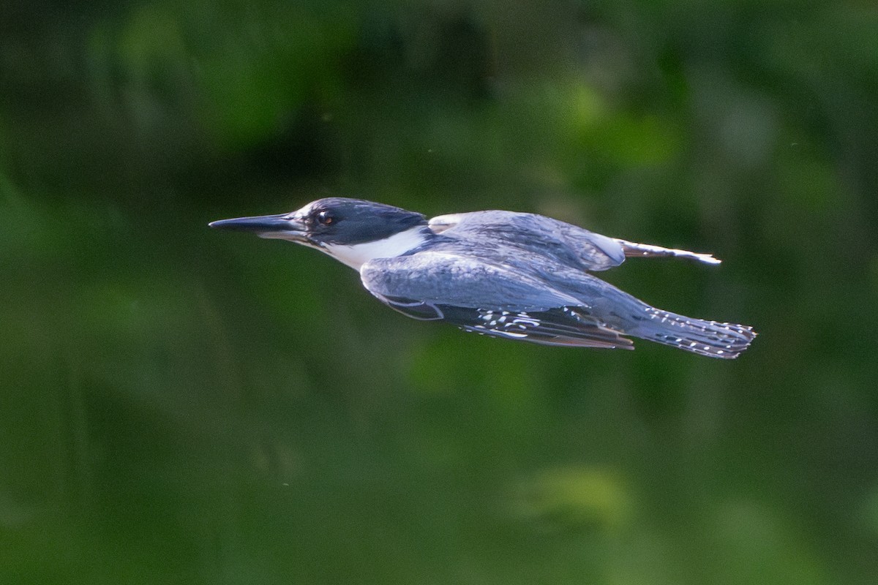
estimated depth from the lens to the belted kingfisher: 71 centimeters
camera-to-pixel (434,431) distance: 77 centimeters
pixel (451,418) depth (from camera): 77 centimeters
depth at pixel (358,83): 76 centimeters
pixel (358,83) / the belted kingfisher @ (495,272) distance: 14 centimeters
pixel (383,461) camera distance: 77 centimeters
